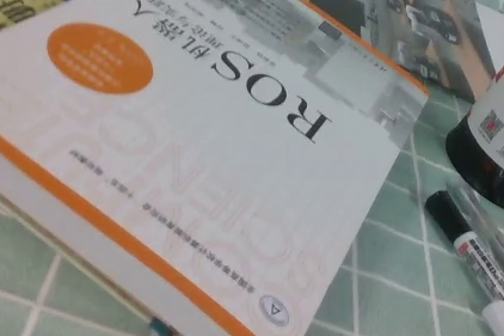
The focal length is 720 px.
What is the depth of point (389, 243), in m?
0.418
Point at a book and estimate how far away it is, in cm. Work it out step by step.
Location: (165, 118)
Edges: (36, 16), (349, 243)
Span in pixels = sqrt((349 - 36)^2 + (243 - 16)^2) = 387 px
Actual span ≈ 19.0 cm
Distance from the camera = focal length * actual span / span in pixels = 720 * 19.0 / 387 = 35.3 cm
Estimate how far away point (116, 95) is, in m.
0.344
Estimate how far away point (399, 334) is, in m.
0.368
